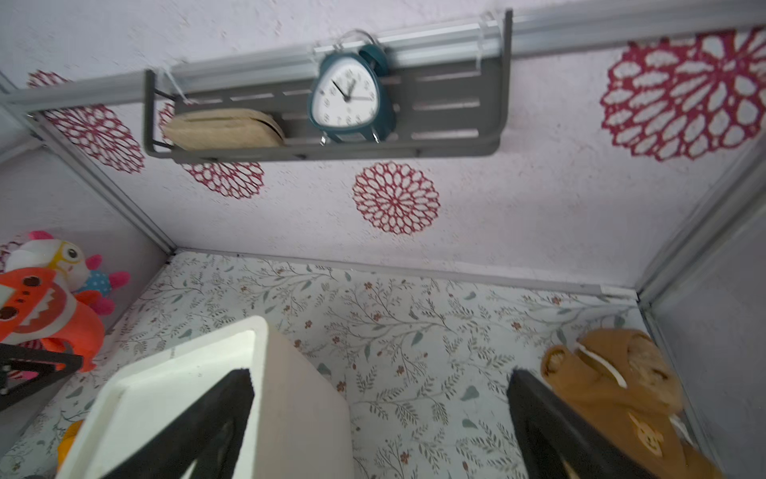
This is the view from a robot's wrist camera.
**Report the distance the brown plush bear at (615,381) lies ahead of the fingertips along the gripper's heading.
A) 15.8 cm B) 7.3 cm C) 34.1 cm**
A

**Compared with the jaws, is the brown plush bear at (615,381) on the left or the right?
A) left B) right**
B

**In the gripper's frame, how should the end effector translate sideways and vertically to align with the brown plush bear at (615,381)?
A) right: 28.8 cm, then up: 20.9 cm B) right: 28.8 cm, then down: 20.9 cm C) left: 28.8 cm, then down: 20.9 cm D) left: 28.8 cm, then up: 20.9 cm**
B

